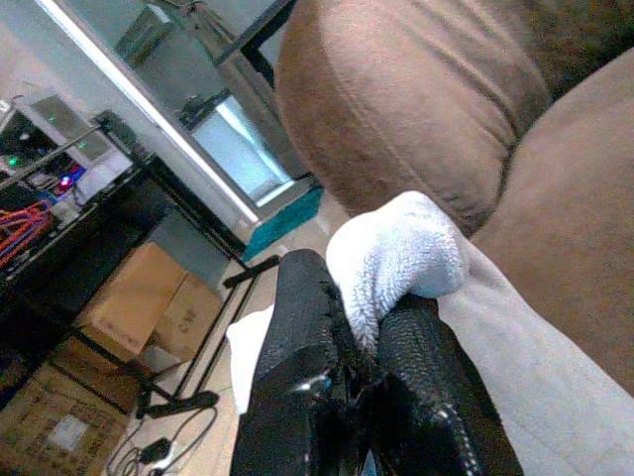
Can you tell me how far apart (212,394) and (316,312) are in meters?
1.350

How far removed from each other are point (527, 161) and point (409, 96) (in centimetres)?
16.0

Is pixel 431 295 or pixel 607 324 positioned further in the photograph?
pixel 607 324

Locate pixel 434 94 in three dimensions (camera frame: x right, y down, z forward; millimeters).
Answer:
(127, -148, 424)

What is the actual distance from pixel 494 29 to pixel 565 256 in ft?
1.070

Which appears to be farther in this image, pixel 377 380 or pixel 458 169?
pixel 458 169

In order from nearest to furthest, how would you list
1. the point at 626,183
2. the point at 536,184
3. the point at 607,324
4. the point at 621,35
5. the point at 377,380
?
the point at 377,380 < the point at 607,324 < the point at 626,183 < the point at 536,184 < the point at 621,35

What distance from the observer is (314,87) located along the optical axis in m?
0.398

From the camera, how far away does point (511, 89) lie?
0.492 meters

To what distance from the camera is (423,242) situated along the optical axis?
0.243 ft

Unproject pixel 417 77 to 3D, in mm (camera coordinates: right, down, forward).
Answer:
(109, -165, 422)

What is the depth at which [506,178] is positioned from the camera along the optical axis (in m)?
0.453

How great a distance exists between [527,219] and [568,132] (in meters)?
0.139

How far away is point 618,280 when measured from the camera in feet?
0.852

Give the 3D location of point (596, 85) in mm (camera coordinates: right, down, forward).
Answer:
(330, -173, 465)

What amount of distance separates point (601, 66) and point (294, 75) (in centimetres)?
40.1

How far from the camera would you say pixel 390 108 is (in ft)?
1.278

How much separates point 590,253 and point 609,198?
53 millimetres

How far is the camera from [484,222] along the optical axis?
415 millimetres

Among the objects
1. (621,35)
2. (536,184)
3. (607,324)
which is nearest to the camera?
(607,324)

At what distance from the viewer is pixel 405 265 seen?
0.072 meters

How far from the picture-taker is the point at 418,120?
0.398m

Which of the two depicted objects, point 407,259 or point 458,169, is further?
point 458,169
